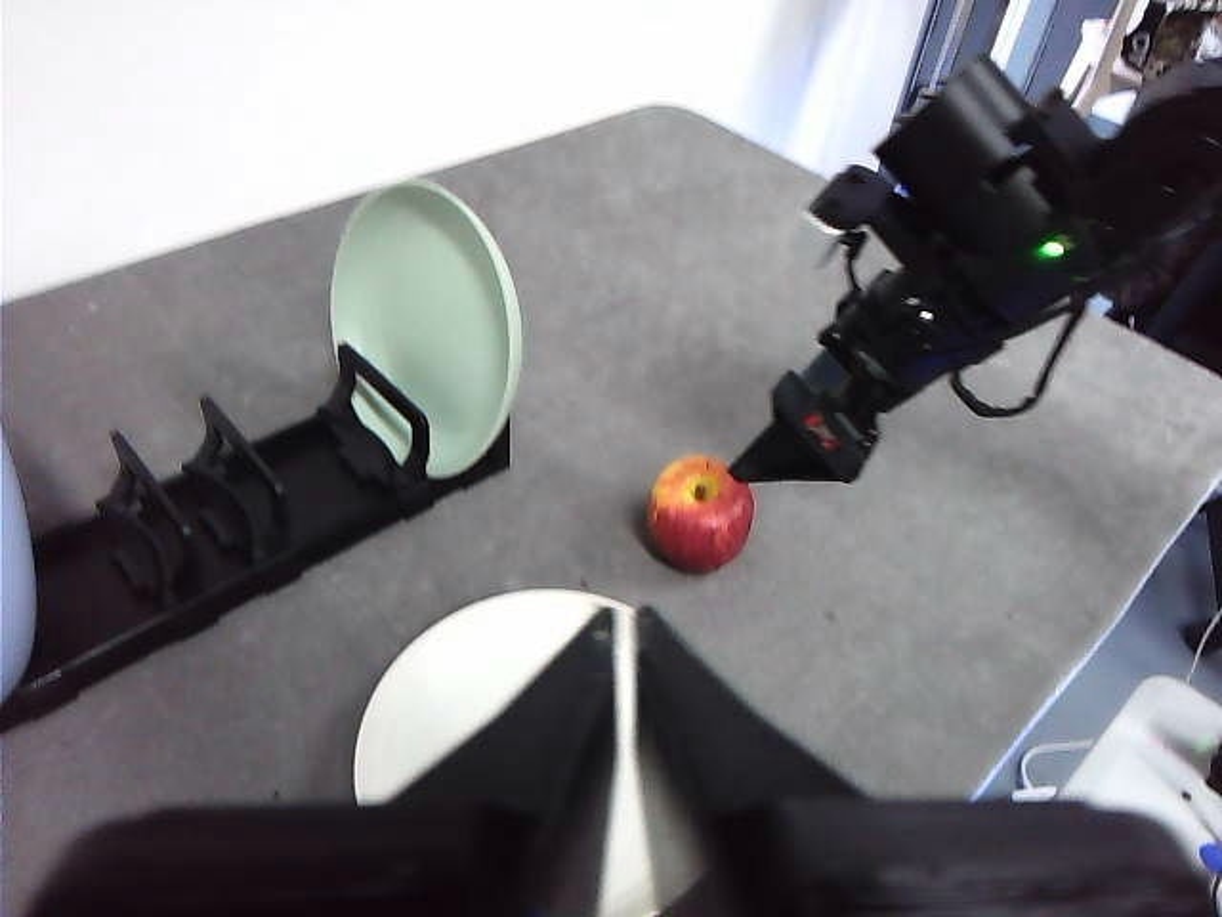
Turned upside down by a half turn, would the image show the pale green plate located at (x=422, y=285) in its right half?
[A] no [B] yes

B

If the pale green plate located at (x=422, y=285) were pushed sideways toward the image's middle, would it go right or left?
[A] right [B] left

A

